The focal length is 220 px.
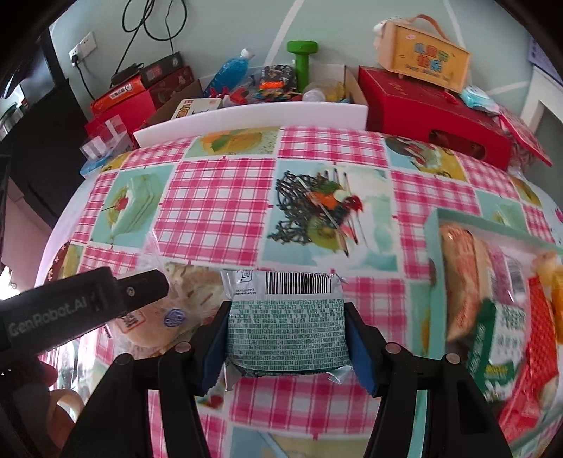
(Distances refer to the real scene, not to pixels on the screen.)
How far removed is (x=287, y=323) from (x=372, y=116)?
0.407 metres

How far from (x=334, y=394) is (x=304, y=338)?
0.073 m

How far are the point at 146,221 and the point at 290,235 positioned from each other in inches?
6.62

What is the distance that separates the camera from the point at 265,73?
1.280ft

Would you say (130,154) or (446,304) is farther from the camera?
(130,154)

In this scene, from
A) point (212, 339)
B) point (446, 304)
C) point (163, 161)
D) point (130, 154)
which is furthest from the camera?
point (130, 154)

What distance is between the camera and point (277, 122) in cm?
27.8

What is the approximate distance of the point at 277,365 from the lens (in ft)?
0.288

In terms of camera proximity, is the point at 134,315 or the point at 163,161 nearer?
the point at 134,315

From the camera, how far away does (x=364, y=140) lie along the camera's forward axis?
0.777 feet

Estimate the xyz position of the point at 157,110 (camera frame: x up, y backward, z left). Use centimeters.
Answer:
(30.8, -35.0, 28.7)

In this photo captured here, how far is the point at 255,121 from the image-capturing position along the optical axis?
0.917 feet

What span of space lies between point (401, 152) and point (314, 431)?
0.989ft

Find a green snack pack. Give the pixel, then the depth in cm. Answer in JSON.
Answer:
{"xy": [286, 335], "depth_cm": 9.5}

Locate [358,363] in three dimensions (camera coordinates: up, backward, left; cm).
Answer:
(-4.8, -7.8, -3.1)

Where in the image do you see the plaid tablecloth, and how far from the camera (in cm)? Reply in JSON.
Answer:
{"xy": [218, 197], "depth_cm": 21.6}

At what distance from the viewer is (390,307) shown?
0.501ft

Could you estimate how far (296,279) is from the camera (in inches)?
4.30

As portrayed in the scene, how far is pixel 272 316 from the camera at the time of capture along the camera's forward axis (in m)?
0.099
